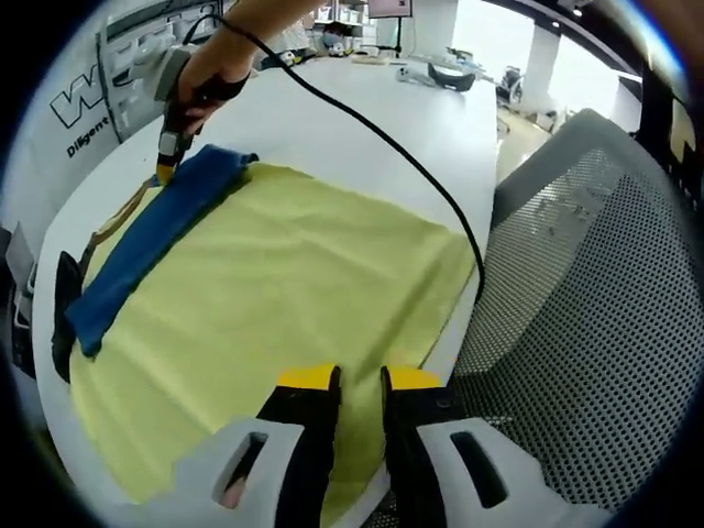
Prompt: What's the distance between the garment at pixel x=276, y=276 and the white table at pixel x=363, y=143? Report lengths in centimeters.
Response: around 20.9 centimeters

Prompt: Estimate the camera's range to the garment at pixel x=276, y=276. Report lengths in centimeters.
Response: around 15.2 centimeters

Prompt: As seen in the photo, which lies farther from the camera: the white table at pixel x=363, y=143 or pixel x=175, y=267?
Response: the white table at pixel x=363, y=143

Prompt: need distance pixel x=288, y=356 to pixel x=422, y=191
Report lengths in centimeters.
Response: around 18.5 centimeters

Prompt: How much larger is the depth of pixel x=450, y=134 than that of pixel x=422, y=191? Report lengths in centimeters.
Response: around 9.8 centimeters

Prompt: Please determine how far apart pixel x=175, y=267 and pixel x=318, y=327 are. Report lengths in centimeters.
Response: around 13.4 centimeters

